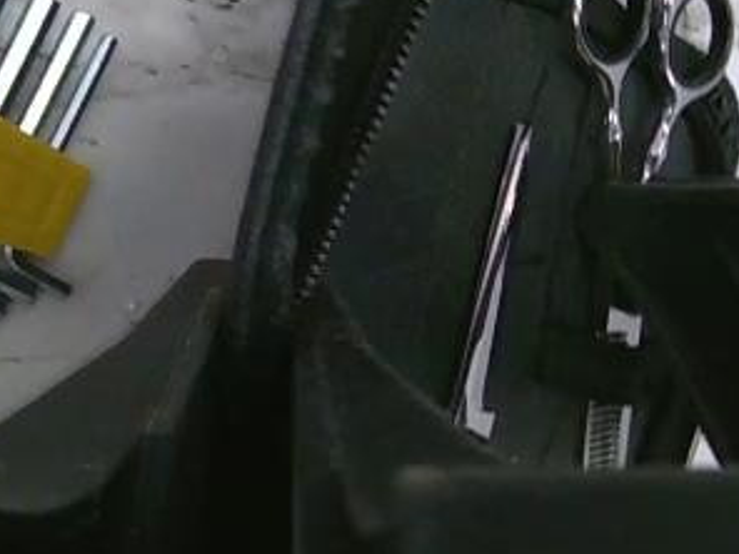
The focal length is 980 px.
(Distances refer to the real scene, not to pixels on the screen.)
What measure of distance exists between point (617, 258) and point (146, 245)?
103 millimetres

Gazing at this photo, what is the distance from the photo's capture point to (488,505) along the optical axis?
3.5cm

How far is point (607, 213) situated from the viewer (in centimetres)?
22.0

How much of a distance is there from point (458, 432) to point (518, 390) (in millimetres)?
143

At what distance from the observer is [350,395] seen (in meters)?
0.096

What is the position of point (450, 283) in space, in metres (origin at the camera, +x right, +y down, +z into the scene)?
(0.017, 0.001, 0.211)

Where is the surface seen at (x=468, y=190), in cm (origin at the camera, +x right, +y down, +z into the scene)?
(2.1, -1.9, 20.8)

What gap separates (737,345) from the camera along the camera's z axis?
19.5 cm

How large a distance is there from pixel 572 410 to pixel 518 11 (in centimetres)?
9.6

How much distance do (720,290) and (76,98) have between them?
0.417 feet

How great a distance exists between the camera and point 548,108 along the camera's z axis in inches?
8.50

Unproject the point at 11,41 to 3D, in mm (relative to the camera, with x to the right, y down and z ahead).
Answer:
(-59, -39, 154)

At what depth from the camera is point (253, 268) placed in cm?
12.6

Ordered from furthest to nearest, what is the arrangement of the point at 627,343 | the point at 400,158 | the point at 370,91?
1. the point at 627,343
2. the point at 400,158
3. the point at 370,91

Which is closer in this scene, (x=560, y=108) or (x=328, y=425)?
(x=328, y=425)

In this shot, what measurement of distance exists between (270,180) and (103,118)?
0.056m

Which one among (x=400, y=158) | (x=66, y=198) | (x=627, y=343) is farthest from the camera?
(x=627, y=343)

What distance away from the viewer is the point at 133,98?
172 millimetres

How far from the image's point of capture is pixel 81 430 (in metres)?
0.085

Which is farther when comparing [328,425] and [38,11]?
[38,11]

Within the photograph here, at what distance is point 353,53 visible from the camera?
5.35 inches

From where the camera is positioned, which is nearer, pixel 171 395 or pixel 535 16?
pixel 171 395
